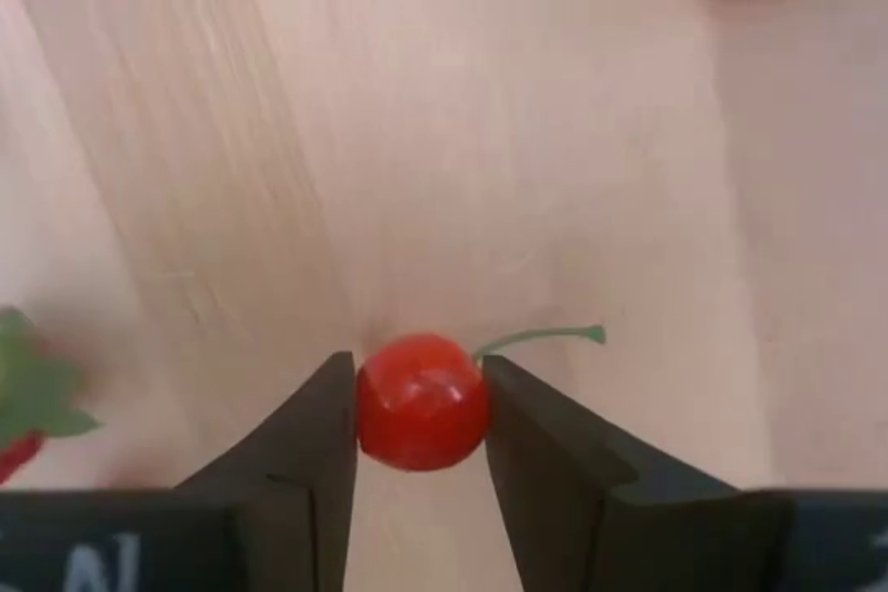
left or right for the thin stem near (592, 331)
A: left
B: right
B

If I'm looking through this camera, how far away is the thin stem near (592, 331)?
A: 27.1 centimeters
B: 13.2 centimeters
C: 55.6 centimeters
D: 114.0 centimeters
B

